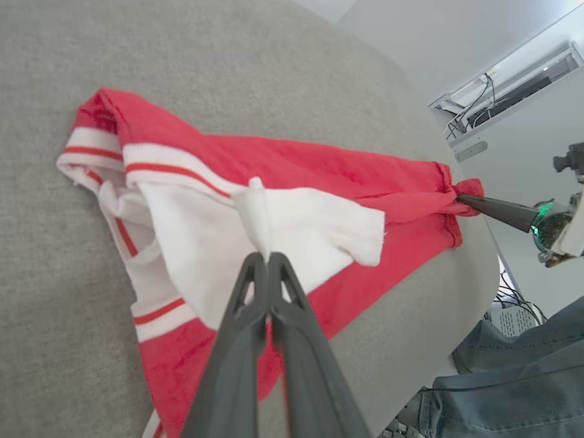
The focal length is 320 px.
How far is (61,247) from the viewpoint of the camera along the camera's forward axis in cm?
14.2

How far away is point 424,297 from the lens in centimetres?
33.7

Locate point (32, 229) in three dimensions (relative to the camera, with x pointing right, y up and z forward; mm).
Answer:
(-122, -5, 138)

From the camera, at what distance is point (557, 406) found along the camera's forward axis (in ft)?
2.599

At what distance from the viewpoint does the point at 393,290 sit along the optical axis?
1.013ft

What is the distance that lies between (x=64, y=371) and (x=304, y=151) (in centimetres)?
21.8

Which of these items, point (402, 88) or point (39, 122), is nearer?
point (39, 122)

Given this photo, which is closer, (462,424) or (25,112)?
(25,112)

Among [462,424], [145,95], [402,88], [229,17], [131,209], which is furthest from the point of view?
[462,424]

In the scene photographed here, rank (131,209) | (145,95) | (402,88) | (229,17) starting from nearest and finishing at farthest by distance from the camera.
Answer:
(131,209) < (145,95) < (229,17) < (402,88)

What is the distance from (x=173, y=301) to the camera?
0.505 feet

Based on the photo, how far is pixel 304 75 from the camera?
1.134ft

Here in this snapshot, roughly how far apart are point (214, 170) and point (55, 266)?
9.4 centimetres

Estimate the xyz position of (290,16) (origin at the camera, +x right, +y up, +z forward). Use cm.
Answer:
(-0.2, 25.4, 39.2)

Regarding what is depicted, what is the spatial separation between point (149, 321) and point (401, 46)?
903mm

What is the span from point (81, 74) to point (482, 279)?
504mm

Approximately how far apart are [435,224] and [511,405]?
0.756 m

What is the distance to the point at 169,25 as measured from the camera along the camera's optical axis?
0.250 metres

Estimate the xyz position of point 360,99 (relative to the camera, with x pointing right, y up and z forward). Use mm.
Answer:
(86, 152, 407)

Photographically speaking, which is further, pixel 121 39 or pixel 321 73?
pixel 321 73

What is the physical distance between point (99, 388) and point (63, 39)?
205mm

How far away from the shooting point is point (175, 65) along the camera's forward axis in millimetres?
234

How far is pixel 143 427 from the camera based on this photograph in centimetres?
14.2
